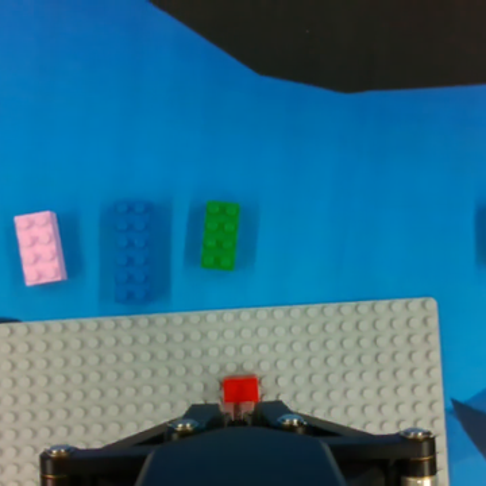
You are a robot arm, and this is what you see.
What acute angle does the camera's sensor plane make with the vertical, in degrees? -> 88 deg
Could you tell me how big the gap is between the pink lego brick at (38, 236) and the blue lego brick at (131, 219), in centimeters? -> 2.1 cm
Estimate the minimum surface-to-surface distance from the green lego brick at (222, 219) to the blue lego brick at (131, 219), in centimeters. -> 2.5 cm
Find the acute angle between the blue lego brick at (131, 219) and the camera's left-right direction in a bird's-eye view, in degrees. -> 90 deg
